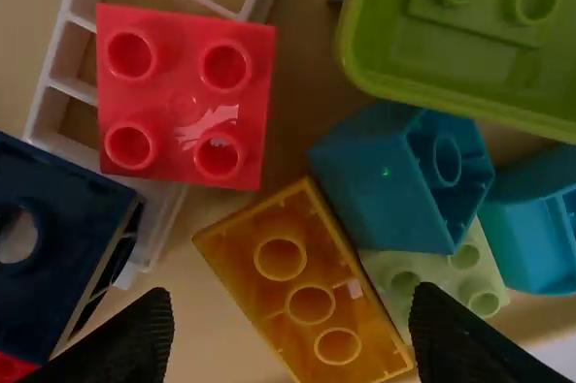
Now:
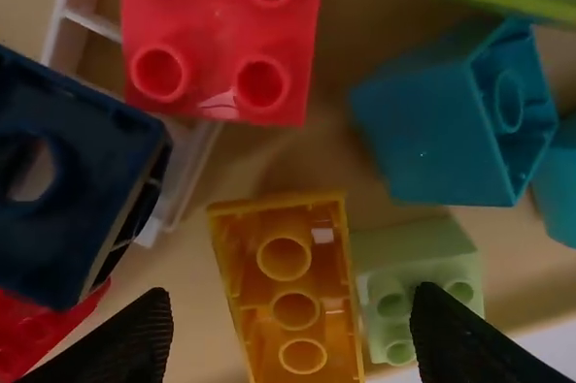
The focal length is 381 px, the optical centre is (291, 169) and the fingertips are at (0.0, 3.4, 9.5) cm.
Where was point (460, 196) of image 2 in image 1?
[407, 243]
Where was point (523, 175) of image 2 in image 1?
[461, 224]
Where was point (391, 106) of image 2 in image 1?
[343, 165]
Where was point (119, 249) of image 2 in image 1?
[97, 298]
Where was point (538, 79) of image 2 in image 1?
[473, 136]
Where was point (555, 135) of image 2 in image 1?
[491, 187]
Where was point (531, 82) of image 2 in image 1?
[468, 140]
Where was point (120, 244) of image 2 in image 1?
[98, 293]
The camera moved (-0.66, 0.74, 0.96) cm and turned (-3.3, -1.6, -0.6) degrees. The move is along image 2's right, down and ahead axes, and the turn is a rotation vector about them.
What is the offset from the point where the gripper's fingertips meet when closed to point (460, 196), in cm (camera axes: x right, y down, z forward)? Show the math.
Same point in image 1: (407, 243)
Lens distortion: small
Corrected for the turn = (407, 243) rotated by (3.3, 1.6, 0.6) degrees = (417, 222)
Parallax in x = 417 - 460 = -43 px
Pixels from centre = 417 - 291 = 126 px
Depth = (focal length * move right - pixels from centre * move ahead) / parallax = (381 * (-0.66) - 126 * 0.96) / (-43) = (-251.46 - 120.96) / (-43) = -372.42 / (-43) = 8.7 cm
Right of the camera = (x - centre x) * depth / focal length = (460 - 291) * 8.7 / 381 = 3.9 cm
Down from the camera = (y - centre y) * depth / focal length = (196 - 169) * 8.7 / 381 = 0.6 cm
From the fingertips = (right, down, depth) - fingertips = (3.9, 0.6, 8.7) - (0.0, 3.4, 9.5) = (3.9, -2.8, -0.8) cm
Between the fingers? no
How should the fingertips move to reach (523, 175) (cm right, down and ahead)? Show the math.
Same point in image 1: (461, 224)
Lens distortion: small
Corrected for the turn = (461, 224) rotated by (3.3, 1.6, 0.6) degrees = (472, 204)
Parallax in x = 472 - 523 = -51 px
Pixels from centre = 472 - 291 = 181 px
Depth = (focal length * move right - pixels from centre * move ahead) / parallax = (381 * (-0.66) - 181 * 0.96) / (-51) = (-251.46 - 173.76) / (-51) = -425.22 / (-51) = 8.3 cm
Right of the camera = (x - centre x) * depth / focal length = (523 - 291) * 8.3 / 381 = 5.1 cm
Down from the camera = (y - centre y) * depth / focal length = (175 - 169) * 8.3 / 381 = 0.1 cm
From the fingertips = (right, down, depth) - fingertips = (5.1, 0.1, 8.3) - (0.0, 3.4, 9.5) = (5.1, -3.3, -1.2) cm
Between the fingers? no
